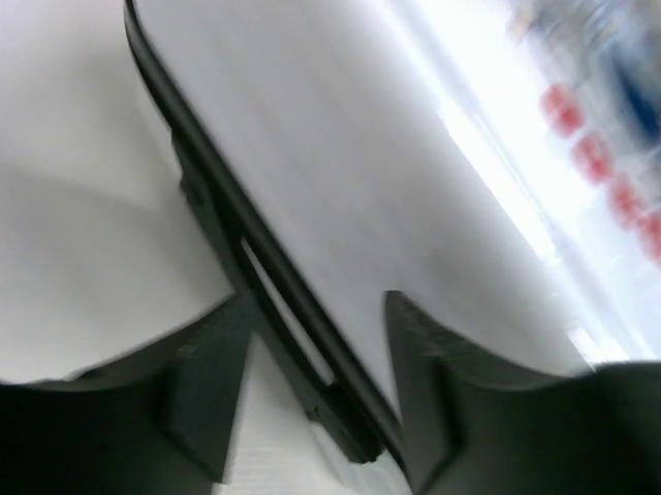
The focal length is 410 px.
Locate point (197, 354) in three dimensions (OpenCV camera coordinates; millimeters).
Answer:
(-30, 23, 90)

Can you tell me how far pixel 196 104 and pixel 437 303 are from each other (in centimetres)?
13.7

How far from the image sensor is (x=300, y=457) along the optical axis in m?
0.290

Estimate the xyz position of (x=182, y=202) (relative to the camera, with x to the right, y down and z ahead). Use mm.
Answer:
(-106, -36, 283)

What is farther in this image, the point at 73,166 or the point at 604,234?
the point at 73,166

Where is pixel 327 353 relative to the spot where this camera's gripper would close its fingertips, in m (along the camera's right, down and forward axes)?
(0.003, 0.033, 0.049)

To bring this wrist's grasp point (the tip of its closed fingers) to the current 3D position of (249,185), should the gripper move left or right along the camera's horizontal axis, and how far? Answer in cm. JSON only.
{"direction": "left", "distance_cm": 3.3}

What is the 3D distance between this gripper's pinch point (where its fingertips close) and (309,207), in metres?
0.039

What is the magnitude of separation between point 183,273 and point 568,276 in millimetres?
226

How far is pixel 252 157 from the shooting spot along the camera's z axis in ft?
0.572

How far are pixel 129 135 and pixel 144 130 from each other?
1.1cm

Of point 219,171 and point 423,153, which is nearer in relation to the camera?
point 423,153

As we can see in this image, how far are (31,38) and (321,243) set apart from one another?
0.238 m

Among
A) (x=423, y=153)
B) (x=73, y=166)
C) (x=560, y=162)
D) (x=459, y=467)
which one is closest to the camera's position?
(x=459, y=467)

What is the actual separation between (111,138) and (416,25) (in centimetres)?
22.1

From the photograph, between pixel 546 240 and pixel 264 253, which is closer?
pixel 546 240

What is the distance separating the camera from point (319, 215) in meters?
0.164

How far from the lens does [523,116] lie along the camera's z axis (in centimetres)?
15.4

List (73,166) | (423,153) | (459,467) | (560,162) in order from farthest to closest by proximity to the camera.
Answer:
1. (73,166)
2. (560,162)
3. (423,153)
4. (459,467)

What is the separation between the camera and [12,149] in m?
0.230

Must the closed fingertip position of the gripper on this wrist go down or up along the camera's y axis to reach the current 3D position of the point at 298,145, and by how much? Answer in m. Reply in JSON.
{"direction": "up", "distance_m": 0.057}

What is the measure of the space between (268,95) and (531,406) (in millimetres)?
139

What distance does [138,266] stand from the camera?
0.256 m

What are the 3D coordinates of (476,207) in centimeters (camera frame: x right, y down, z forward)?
(4.5, -1.4, 12.6)

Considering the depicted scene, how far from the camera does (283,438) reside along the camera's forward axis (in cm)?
28.6

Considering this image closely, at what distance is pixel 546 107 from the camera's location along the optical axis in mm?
168

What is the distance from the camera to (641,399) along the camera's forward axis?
0.104 feet
